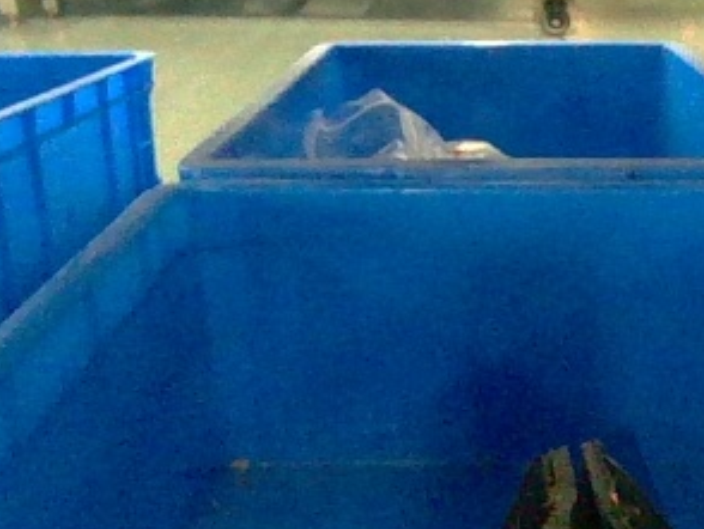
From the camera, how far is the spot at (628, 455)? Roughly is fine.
Roughly 20 inches

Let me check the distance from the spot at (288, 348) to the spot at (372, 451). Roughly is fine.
Roughly 3 inches

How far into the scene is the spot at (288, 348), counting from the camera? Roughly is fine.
Roughly 20 inches

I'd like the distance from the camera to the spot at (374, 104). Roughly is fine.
Roughly 29 inches

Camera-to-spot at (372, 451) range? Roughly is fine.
Roughly 21 inches

